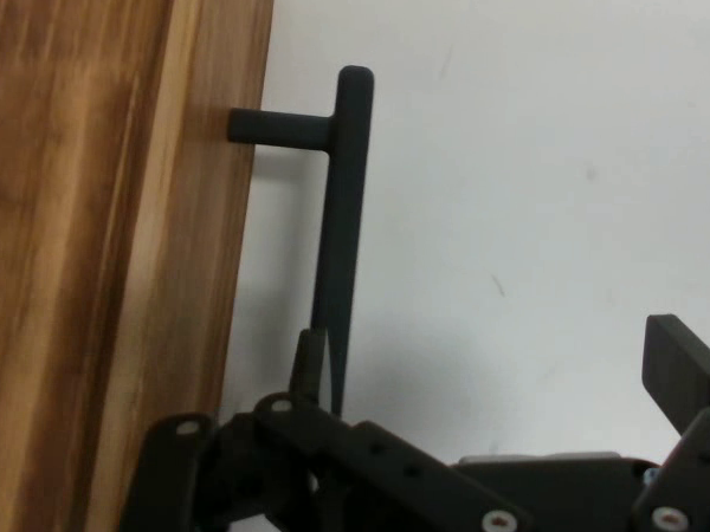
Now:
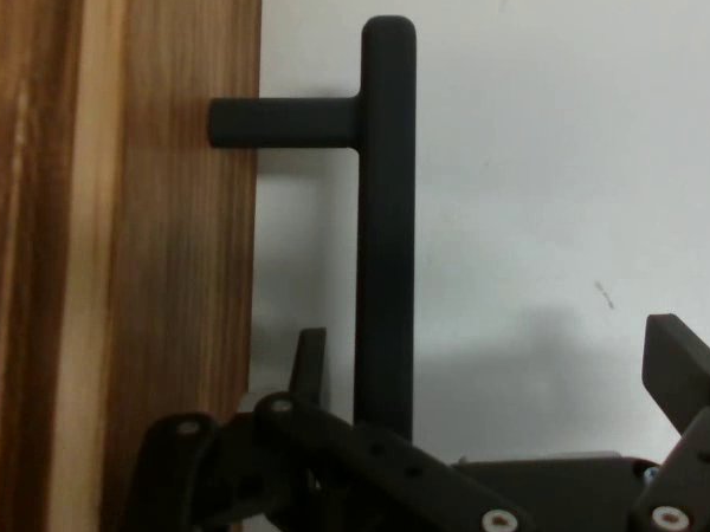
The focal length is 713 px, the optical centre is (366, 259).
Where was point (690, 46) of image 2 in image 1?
[574, 115]
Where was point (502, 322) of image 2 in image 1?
[421, 295]
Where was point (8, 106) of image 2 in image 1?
[127, 85]
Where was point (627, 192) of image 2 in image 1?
[520, 212]
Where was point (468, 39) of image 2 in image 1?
[419, 90]
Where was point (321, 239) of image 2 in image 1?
[294, 222]
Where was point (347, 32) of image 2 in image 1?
[331, 73]
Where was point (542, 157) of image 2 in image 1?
[463, 181]
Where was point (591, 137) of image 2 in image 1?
[498, 170]
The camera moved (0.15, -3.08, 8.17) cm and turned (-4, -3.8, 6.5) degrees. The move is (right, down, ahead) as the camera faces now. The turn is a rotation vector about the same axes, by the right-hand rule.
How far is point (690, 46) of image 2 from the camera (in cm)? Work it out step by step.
In image 1: (574, 115)
Lens distortion: small
Corrected for the turn = (574, 115) rotated by (4, 3.8, -6.5) degrees = (609, 32)
Shift in x = 609 − 690 = -81 px
Pixels from centre = 609 − 366 = 243 px
Depth = (focal length × move right − pixels from centre × move ahead) ÷ shift = (713 × 0.15 − 243 × 8.17) ÷ (-81) = (106.95 − 1985.31) ÷ (-81) = -1878.36 ÷ (-81) = 23.2 cm
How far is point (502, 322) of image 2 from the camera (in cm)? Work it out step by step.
In image 1: (421, 295)
Lens distortion: small
Corrected for the turn = (421, 295) rotated by (4, 3.8, -6.5) degrees = (470, 236)
Shift in y = 236 − 322 = -86 px
Pixels from centre = 236 − 259 = -23 px
Depth = (focal length × move down − pixels from centre × move ahead) ÷ shift = (713 × (-3.08) − (-23) × 8.17) ÷ (-86) = (-2196.04 − (-187.91)) ÷ (-86) = -2008.13 ÷ (-86) = 23.4 cm
